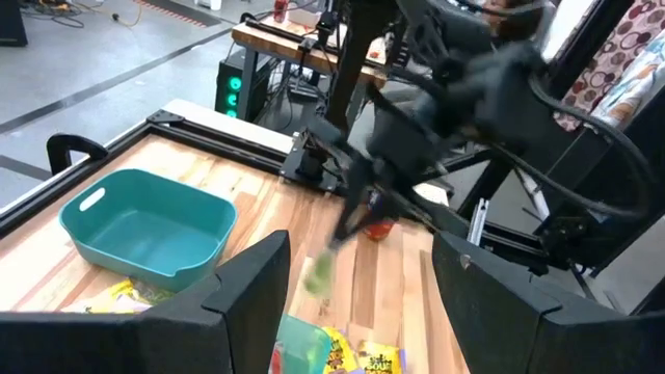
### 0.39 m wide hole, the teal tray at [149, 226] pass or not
yes

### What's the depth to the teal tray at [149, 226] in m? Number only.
0.539

